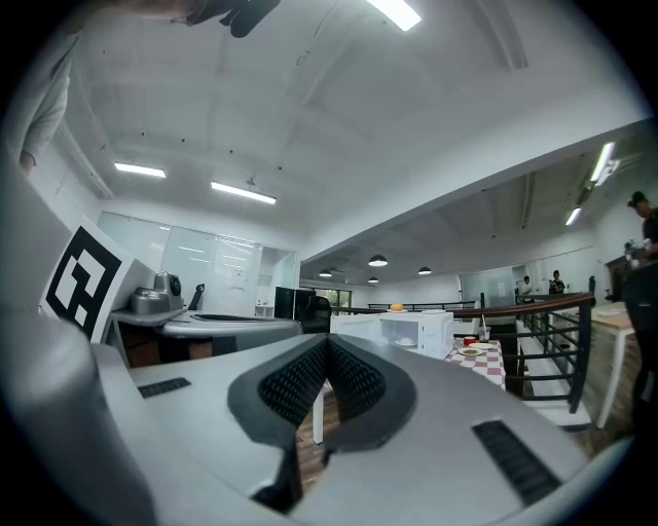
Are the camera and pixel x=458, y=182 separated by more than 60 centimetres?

Yes

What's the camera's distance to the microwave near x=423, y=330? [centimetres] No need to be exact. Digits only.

74

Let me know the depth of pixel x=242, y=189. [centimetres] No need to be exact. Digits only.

237

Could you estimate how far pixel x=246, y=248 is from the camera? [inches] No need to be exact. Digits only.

136

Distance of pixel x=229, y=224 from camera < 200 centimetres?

No

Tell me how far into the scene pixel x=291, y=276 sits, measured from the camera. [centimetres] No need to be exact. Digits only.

397

